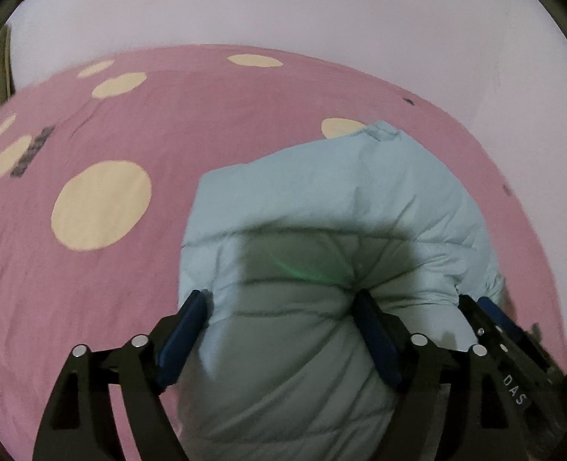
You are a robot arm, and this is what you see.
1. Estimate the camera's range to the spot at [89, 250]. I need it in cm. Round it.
13 cm
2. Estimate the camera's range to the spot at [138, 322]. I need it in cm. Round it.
11 cm
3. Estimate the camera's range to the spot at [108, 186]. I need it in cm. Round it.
16 cm
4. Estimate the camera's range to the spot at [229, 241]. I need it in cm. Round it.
11 cm
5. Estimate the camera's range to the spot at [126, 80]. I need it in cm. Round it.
28 cm
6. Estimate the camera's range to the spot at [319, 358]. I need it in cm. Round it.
9 cm
